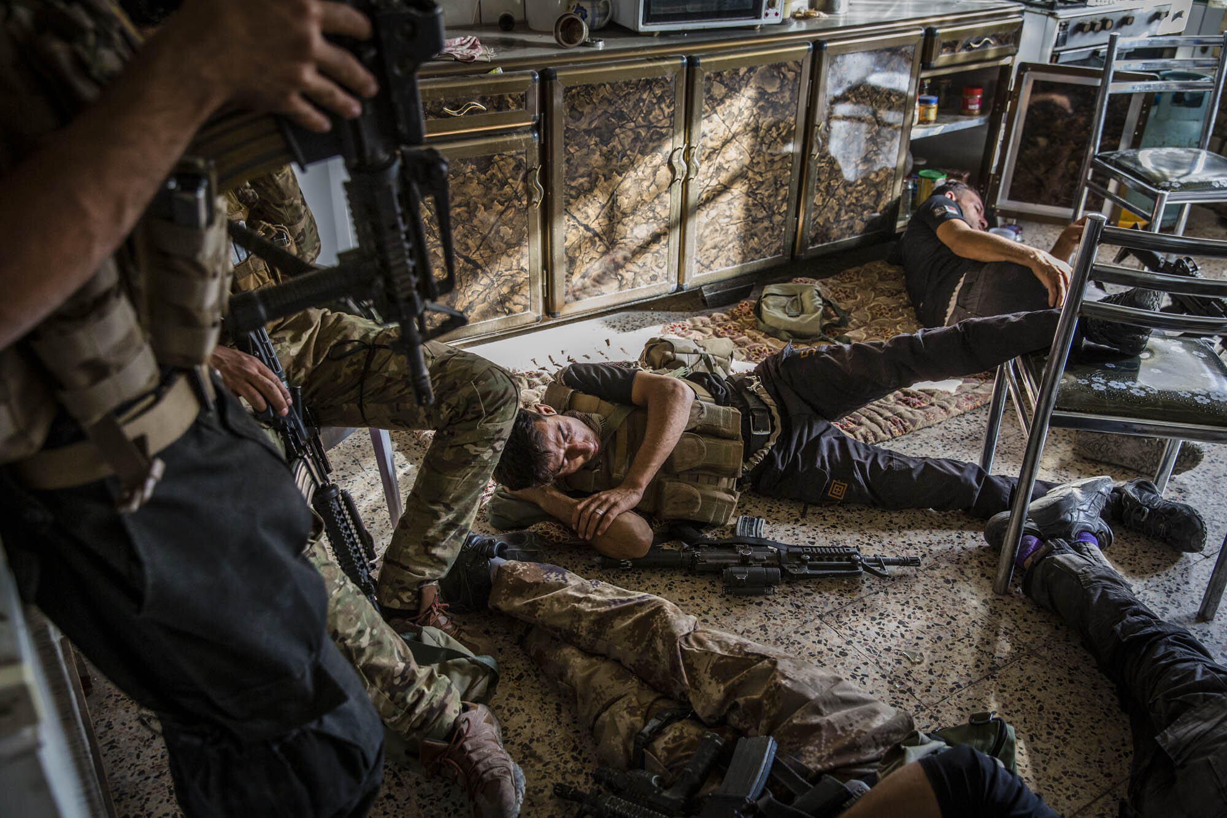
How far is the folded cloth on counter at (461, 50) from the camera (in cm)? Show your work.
Opposite edges: (436, 56), (491, 52)
Physical span: about 18.3 cm
Span in pixels = sqrt((491 - 436)^2 + (56 - 52)^2) = 55 px
Focal length: about 840 px
Distance = focal length * physical span / span in pixels = 840 * 18.3 / 55 = 279.5 cm
